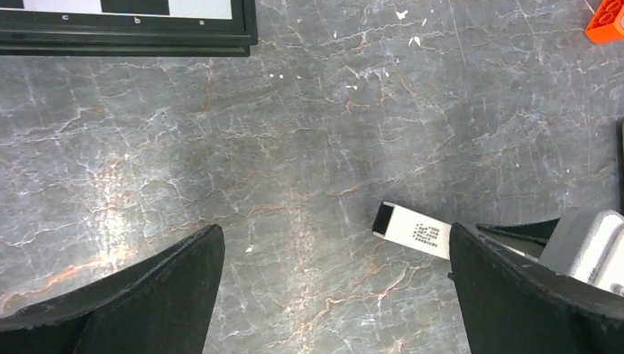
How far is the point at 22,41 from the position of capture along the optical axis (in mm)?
239

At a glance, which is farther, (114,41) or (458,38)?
(458,38)

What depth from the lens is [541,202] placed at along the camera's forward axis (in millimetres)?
385

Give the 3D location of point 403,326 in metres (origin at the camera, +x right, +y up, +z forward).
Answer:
(0.083, -0.135, 0.343)

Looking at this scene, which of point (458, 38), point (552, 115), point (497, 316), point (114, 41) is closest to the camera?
point (497, 316)

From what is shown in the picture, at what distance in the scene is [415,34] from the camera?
0.330m

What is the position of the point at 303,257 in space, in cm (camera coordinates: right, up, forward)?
(-0.6, -6.5, 31.1)

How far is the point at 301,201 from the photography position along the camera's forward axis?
0.308m

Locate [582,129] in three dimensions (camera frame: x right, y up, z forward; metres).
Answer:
(0.291, 0.051, 0.397)

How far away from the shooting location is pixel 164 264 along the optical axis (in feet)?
0.347

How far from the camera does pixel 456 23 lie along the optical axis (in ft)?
1.120

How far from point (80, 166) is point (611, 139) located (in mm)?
509

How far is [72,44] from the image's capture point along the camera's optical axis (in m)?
0.248

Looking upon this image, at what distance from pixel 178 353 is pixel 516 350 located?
0.088m

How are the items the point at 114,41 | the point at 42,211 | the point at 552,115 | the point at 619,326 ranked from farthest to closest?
the point at 552,115, the point at 42,211, the point at 114,41, the point at 619,326

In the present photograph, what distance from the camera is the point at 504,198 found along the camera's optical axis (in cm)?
37.0

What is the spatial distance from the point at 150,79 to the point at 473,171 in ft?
0.921

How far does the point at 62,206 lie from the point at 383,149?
234mm

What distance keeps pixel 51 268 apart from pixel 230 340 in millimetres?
129

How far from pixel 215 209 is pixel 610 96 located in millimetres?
432

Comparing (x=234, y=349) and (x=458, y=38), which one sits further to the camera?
(x=458, y=38)

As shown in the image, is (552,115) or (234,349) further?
(552,115)

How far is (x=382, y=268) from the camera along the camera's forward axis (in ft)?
1.093
